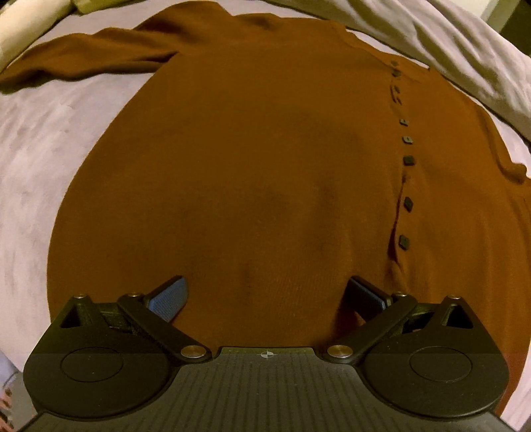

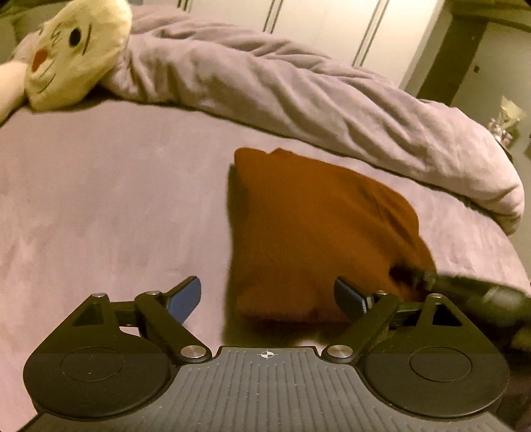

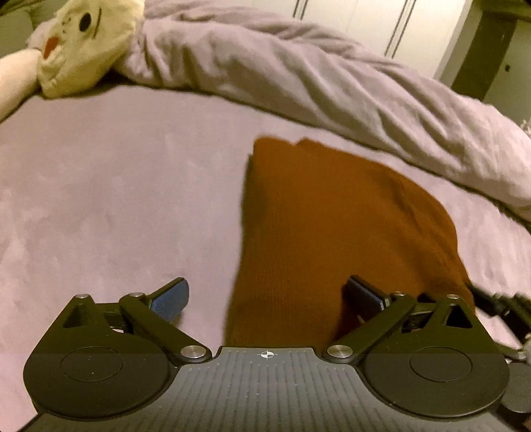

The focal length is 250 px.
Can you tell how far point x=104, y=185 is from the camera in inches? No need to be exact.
9 in
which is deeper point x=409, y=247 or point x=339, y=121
Point x=339, y=121
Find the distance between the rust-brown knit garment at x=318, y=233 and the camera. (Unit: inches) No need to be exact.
7 in
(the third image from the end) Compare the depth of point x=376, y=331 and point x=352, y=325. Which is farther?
Point x=352, y=325
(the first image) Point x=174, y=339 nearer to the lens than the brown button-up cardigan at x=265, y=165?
Yep
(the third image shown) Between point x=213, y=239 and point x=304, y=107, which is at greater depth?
Point x=304, y=107
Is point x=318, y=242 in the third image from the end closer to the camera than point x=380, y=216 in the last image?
Yep
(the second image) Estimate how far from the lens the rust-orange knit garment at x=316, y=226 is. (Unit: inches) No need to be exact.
9 in
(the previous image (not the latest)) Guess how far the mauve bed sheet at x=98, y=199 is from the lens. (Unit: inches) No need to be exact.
10 in
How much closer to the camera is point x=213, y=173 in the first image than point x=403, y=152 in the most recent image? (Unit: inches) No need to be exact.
9 in
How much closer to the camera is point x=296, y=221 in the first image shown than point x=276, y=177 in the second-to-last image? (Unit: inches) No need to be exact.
5 in
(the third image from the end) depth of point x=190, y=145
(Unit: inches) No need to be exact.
6 in
